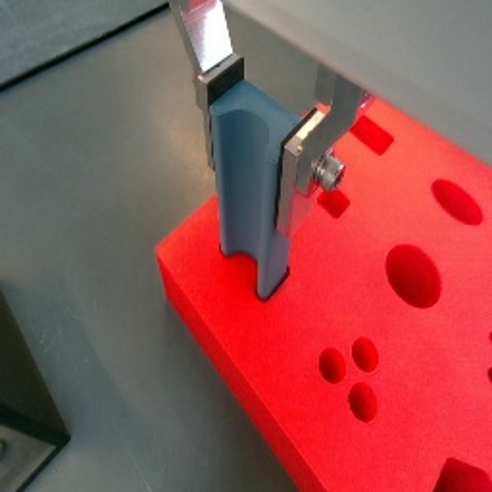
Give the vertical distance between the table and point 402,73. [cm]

Its height is 17.7 cm.

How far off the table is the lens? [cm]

It's 20.8 cm up.

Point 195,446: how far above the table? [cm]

It's 0.0 cm up.

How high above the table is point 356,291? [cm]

Its height is 5.0 cm.

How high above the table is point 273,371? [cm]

It's 4.9 cm up.

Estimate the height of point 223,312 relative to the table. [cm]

It's 4.9 cm up.

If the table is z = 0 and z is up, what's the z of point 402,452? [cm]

It's 5.0 cm up.

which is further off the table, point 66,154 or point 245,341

It's point 245,341.

